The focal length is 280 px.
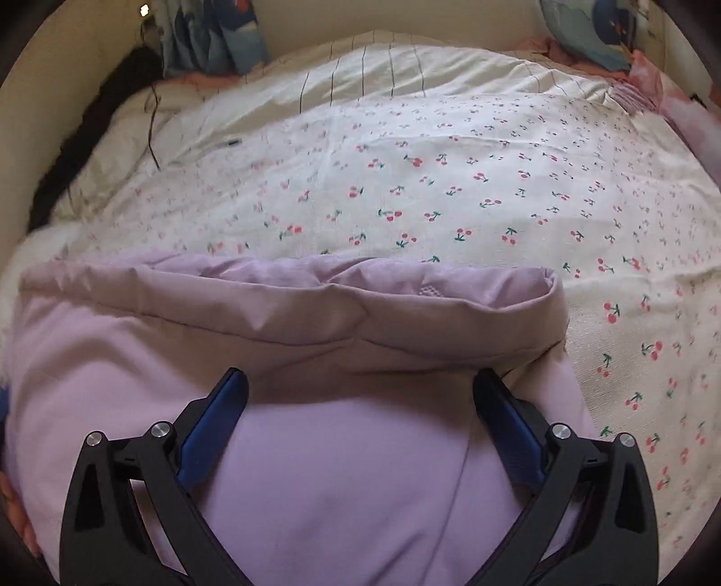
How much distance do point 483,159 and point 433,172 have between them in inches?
2.38

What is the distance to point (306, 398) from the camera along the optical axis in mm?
114

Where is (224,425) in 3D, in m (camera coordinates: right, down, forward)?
(-0.052, 0.051, 0.089)

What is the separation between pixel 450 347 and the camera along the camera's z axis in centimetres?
10.3

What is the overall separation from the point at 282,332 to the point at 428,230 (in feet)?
0.427

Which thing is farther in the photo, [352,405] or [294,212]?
[294,212]

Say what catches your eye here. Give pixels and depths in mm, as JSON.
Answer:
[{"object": "lilac garment", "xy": [316, 451], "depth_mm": 96}]

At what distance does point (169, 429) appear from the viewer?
6.2cm

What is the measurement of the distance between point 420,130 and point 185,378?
12.84 inches

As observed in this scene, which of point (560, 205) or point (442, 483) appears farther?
point (560, 205)

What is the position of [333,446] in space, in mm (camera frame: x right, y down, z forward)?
(-10, 61, 97)

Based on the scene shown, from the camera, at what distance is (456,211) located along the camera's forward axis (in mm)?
196

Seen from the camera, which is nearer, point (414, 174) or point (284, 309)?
point (284, 309)

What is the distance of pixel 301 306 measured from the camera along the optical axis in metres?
0.110

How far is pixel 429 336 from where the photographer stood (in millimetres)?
102

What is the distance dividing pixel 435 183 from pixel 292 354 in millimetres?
188

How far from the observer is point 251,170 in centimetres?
31.9

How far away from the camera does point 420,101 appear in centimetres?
35.2
